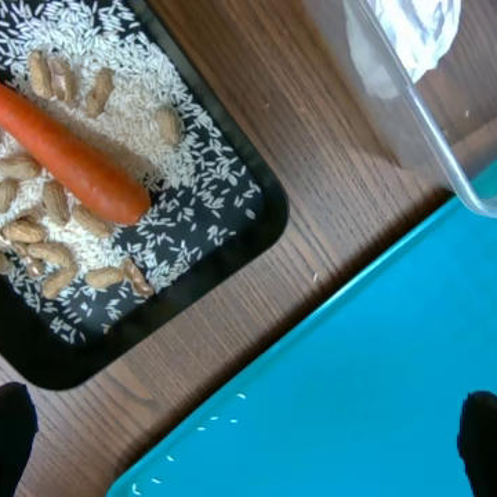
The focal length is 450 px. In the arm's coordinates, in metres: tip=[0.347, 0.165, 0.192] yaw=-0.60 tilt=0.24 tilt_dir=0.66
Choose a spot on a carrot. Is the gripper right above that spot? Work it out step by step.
Carrot: pixel (47, 138)
Where the gripper would land: (224, 232)
Error right in the image ≈ -0.097 m
Error up in the image ≈ 0.057 m
Image right, in the arm's axes = (cos(yaw), sin(yaw)) = (cos(-0.60), sin(-0.60)) = (0.825, -0.565)
Image up, in the arm's axes = (-sin(yaw), cos(yaw)) = (0.565, 0.825)
Move = error right × image right + error up × image up = -0.097 × (0.825, -0.565) + 0.057 × (0.565, 0.825) = (-0.048, 0.102) m
Goal = tip + move = (0.347, 0.165) + (-0.048, 0.102) = (0.299, 0.267) m
Distance to move = √((-0.048)² + 0.102²) = 0.113 m
Lined up (within 0.02 m)? 0.113 ≥ 0.02, so no
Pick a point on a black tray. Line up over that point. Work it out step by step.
Black tray: pixel (245, 207)
Where the gripper would land: (224, 232)
Error right in the image ≈ 0.012 m
Error up in the image ≈ 0.016 m
Image right, in the arm's axes = (cos(yaw), sin(yaw)) = (cos(-0.60), sin(-0.60)) = (0.825, -0.565)
Image up, in the arm's axes = (-sin(yaw), cos(yaw)) = (0.565, 0.825)
Move = error right × image right + error up × image up = 0.012 × (0.825, -0.565) + 0.016 × (0.565, 0.825) = (0.019, 0.006) m
Goal = tip + move = (0.347, 0.165) + (0.019, 0.006) = (0.366, 0.171) m
Distance to move = √(0.019² + 0.006²) = 0.01992 m
Lined up already (within 0.02 m)? 0.01992 < 0.02, so yes
